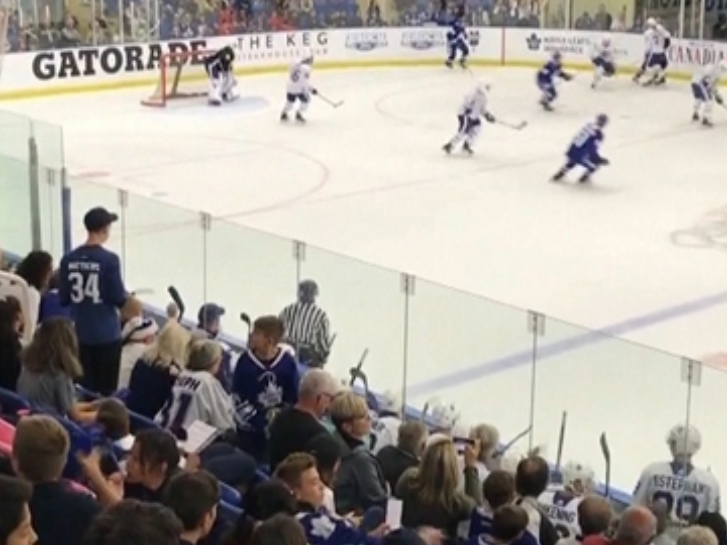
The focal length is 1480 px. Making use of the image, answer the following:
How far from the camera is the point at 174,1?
908 inches

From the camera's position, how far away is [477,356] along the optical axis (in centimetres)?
745

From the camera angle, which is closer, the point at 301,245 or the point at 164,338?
the point at 164,338

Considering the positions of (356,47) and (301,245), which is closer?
(301,245)

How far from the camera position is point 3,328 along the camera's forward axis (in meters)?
6.14

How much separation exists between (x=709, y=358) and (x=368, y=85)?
1337 centimetres

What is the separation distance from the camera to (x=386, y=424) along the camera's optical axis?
21.7 ft

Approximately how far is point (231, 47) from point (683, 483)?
56.1 feet

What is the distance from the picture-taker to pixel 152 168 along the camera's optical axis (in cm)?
1579

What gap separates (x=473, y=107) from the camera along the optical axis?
16400 mm

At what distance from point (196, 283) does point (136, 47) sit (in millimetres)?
13705

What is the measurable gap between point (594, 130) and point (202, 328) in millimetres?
8174

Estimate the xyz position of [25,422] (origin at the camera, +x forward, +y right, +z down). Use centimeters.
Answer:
(359, -82, 36)

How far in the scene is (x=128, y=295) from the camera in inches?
299

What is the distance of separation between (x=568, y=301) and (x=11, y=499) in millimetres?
8284

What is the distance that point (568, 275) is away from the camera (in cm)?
1164

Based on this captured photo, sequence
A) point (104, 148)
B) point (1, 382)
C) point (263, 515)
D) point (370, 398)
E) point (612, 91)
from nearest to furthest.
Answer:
point (263, 515), point (1, 382), point (370, 398), point (104, 148), point (612, 91)

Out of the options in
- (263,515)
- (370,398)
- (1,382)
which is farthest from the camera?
(370,398)

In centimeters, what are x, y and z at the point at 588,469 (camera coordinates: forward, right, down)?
(675, 103, 90)

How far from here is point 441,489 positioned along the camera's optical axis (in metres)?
4.76

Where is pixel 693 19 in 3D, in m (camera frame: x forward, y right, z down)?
(24.03, 5.41, -4.15)

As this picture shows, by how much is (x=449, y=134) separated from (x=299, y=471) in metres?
13.9

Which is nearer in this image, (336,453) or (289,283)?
(336,453)
